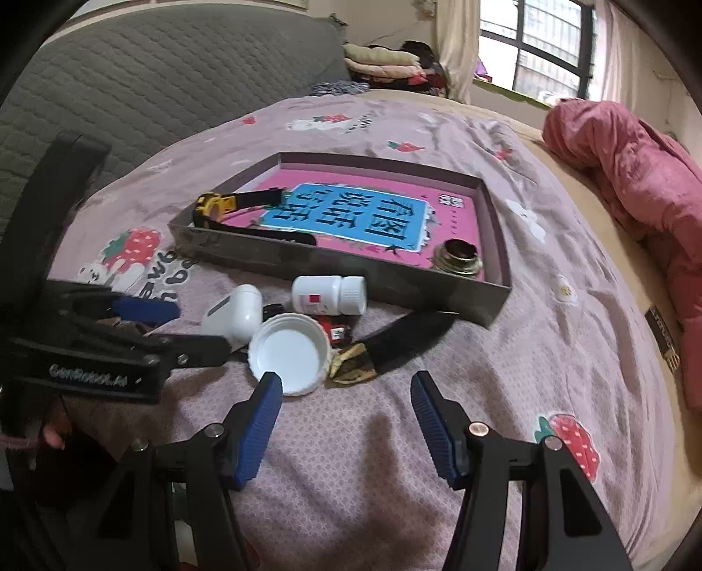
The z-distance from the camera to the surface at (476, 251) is 17.0 centimeters.
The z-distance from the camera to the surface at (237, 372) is 16.2 centimeters.
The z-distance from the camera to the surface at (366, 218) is 26.2 centimeters.
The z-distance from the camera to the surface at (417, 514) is 10.4 centimeters.
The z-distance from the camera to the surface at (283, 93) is 89.5 centimeters.
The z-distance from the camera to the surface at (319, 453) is 13.0 centimeters.
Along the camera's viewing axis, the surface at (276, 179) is 34.4 centimeters out.
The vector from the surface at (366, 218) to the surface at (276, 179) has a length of 17.2 centimeters.
